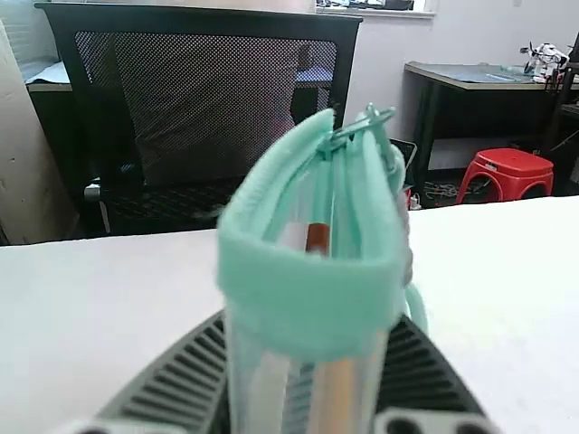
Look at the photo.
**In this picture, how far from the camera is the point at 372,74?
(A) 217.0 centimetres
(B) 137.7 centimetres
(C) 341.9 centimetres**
(A) 217.0 centimetres

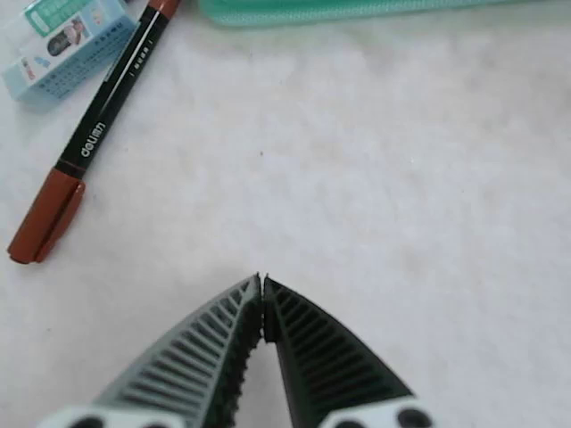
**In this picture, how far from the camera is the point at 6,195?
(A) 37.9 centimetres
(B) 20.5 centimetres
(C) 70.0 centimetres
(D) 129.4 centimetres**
(B) 20.5 centimetres

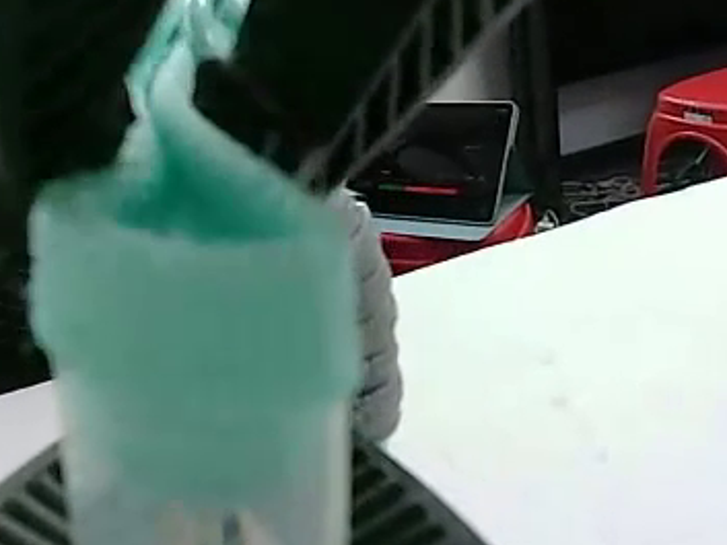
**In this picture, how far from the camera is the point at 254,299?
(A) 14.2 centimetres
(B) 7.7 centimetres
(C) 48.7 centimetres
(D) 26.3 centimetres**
(B) 7.7 centimetres

